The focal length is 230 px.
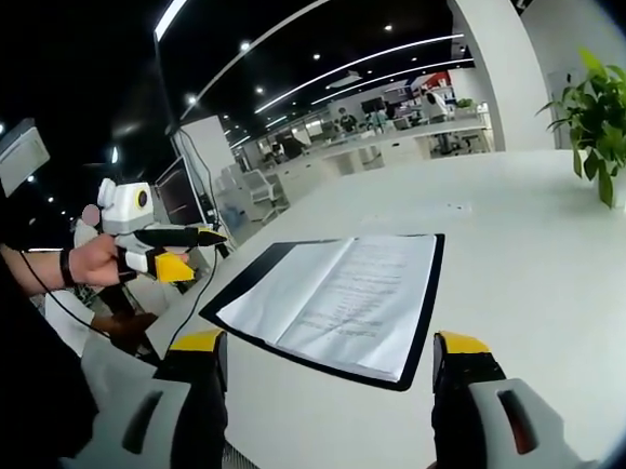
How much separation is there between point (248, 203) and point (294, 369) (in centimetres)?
375.3

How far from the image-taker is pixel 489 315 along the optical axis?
8.25 inches

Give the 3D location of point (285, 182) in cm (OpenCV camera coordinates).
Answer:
(-38.2, -73.5, 313.9)

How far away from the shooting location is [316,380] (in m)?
0.24

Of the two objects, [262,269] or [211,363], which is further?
[262,269]

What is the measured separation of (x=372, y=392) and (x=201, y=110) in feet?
17.68

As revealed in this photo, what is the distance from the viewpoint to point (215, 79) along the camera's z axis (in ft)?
9.68

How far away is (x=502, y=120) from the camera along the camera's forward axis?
5.316ft

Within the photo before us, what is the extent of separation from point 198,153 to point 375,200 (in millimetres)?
4421

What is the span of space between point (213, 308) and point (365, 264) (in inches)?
14.30

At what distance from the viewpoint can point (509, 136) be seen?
165.7 centimetres

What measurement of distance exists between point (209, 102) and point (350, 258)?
5046mm

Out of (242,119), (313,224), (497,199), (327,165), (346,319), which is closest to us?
(346,319)

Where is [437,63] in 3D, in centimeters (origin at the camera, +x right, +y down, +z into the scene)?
(328.5, -470.4, 420.3)

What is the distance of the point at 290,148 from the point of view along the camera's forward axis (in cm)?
482.5

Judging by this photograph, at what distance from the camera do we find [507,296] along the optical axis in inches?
8.40

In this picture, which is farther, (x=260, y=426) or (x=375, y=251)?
(x=375, y=251)

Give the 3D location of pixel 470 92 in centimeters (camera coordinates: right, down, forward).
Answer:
(428.6, -398.7, 426.5)

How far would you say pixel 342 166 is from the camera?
122.68 inches

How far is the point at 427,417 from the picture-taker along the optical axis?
0.14m

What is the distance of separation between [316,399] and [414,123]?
4878mm

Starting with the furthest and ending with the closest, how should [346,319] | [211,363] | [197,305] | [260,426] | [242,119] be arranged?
[242,119] → [197,305] → [346,319] → [260,426] → [211,363]
